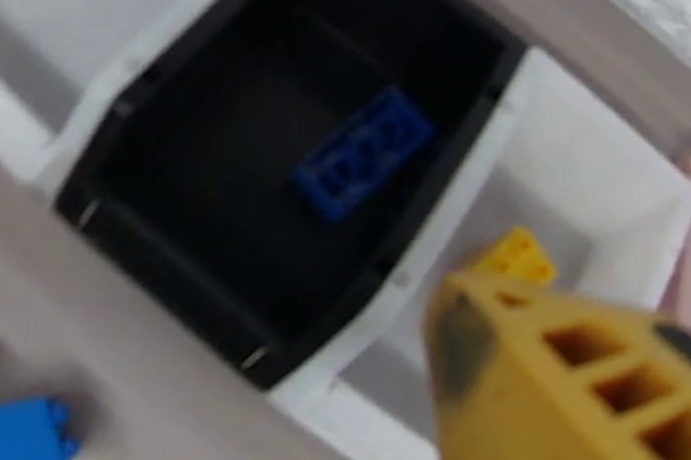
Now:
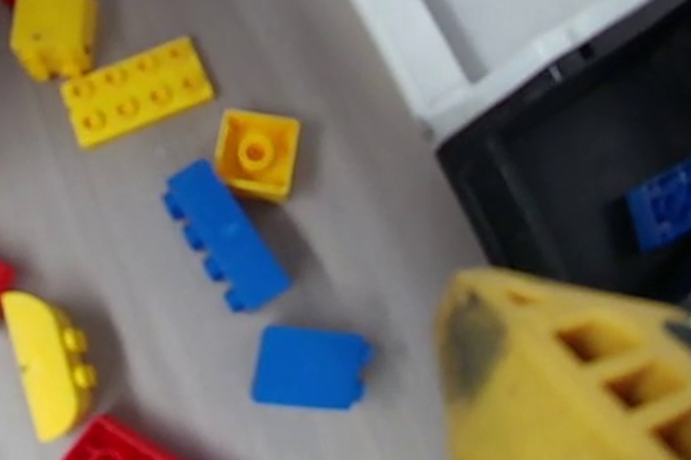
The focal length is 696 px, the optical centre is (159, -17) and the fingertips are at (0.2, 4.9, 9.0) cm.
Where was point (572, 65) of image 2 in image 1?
[142, 92]
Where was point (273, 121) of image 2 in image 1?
out of view
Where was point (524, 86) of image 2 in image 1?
[101, 128]
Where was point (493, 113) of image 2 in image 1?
[85, 160]
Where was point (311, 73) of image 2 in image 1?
out of view
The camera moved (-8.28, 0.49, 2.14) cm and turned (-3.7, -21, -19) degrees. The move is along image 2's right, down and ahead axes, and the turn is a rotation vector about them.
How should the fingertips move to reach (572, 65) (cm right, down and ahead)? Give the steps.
In image 1: (142, 92)
Lens distortion: too large to triangulate
Depth ≈ 22.5 cm
Right of the camera ≈ 15.7 cm
Down from the camera ≈ 3.1 cm
Offset = (right, down, depth) - fingertips = (15.7, 3.1, 22.5) - (0.2, 4.9, 9.0) = (15.5, -1.8, 13.5) cm
Between the fingers? no
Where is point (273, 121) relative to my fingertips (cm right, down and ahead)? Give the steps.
In image 1: out of view, so can't triangulate
Depth ≈ 28.8 cm
Right of the camera ≈ 4.9 cm
Down from the camera ≈ 5.9 cm
Offset = (right, down, depth) - fingertips = (4.9, 5.9, 28.8) - (0.2, 4.9, 9.0) = (4.7, 1.0, 19.8) cm
Between the fingers? no
